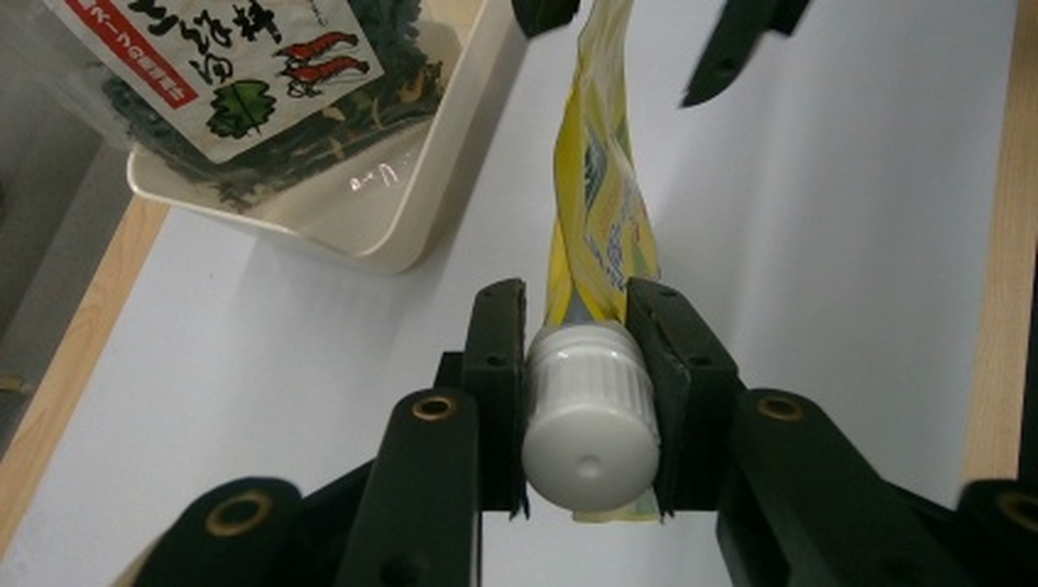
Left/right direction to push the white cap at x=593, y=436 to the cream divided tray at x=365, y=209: left.
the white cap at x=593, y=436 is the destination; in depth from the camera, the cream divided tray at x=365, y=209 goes closer
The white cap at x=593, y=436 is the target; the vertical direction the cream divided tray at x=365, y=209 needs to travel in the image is down.
